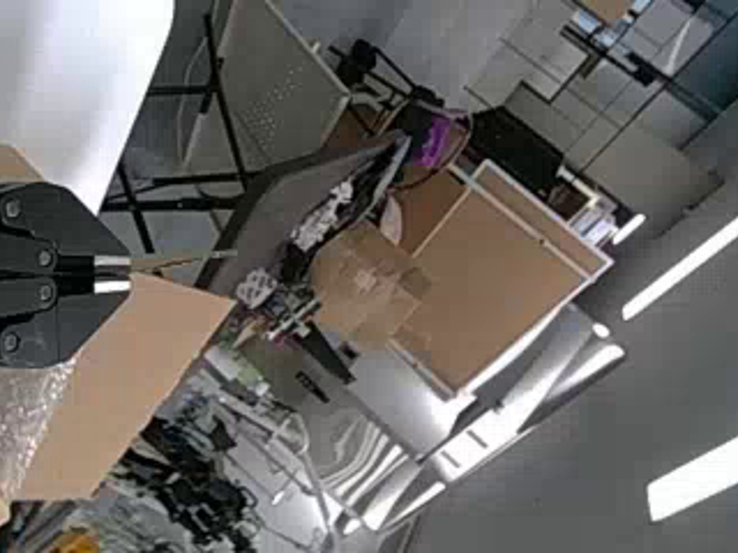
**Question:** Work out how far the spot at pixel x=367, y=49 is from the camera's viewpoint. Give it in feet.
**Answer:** 8.1

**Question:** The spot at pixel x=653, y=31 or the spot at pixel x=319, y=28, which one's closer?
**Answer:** spot at pixel x=319, y=28

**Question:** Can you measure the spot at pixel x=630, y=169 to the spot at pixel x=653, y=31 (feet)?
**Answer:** 5.1

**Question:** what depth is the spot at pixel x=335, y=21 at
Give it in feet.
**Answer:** 7.2

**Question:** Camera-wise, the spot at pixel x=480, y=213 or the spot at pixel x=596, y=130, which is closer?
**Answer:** spot at pixel x=480, y=213

